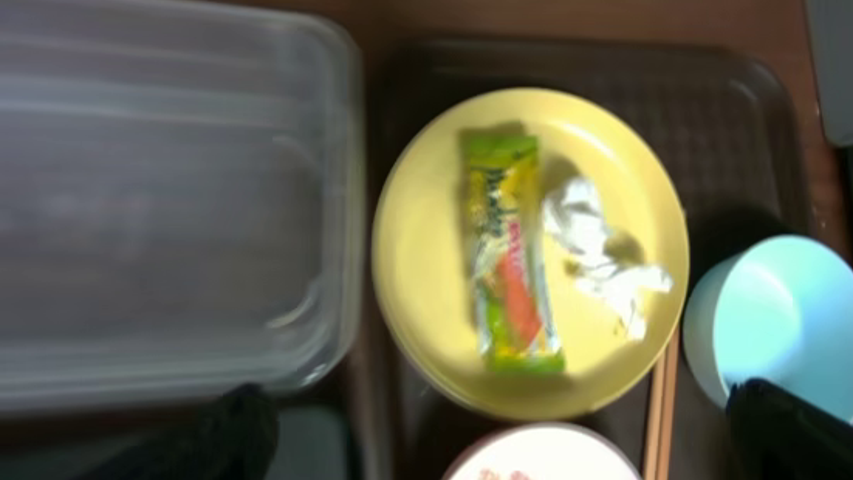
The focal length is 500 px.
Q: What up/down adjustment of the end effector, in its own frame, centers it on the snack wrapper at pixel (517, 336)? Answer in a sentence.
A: For the arm to point straight at the snack wrapper at pixel (517, 336), its up/down shift in gripper coordinates is 10.0 cm down.
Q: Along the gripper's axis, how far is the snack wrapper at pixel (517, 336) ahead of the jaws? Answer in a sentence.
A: Along the gripper's pointing direction, the snack wrapper at pixel (517, 336) lies ahead of the fingertips by 14.9 cm.
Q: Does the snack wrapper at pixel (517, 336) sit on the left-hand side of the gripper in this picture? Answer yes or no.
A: No.
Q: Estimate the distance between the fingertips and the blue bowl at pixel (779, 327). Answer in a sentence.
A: The blue bowl is located 30.5 cm from the end effector's fingertips.
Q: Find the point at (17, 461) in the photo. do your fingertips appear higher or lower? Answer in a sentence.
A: In the photo, the fingertips appear higher than the point at (17, 461).
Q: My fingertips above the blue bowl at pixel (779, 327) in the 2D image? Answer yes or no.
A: No.
